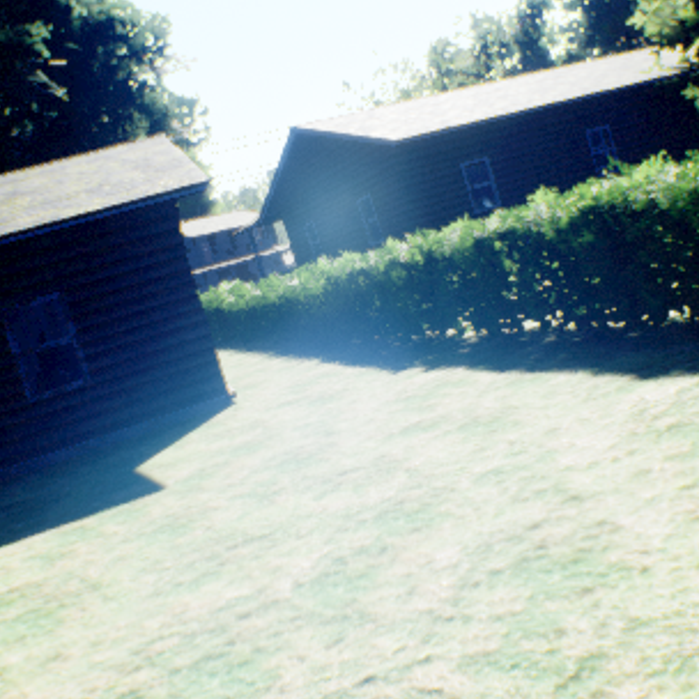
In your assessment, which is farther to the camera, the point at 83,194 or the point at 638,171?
the point at 83,194

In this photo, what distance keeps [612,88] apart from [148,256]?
16851 mm

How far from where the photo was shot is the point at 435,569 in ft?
14.0

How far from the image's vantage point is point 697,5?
2299 cm

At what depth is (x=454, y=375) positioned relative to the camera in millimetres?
9480

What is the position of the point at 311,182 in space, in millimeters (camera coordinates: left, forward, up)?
(1411, 26640, 6158)

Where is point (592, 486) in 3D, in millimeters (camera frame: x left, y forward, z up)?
(-1528, 4762, -852)

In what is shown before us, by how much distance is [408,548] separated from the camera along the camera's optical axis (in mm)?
4647

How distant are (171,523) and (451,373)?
4.37 meters

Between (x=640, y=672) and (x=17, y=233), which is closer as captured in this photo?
(x=640, y=672)

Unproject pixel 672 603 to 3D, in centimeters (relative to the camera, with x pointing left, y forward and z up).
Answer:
(-139, 328, -108)

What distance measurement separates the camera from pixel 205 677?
382 centimetres

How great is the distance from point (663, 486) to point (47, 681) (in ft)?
12.3

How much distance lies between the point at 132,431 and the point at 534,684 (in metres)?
10.1

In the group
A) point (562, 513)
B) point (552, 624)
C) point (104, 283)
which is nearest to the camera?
point (552, 624)

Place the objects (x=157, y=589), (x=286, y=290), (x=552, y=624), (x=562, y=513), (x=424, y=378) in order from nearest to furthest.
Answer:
(x=552, y=624) < (x=562, y=513) < (x=157, y=589) < (x=424, y=378) < (x=286, y=290)

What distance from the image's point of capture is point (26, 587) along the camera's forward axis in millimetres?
6100

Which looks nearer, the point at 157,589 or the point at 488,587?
the point at 488,587

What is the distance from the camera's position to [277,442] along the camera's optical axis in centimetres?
869

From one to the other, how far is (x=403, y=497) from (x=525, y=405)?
2.06 metres

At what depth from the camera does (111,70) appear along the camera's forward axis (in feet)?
100

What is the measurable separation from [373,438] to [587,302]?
3.06 meters

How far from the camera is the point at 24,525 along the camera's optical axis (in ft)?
27.3
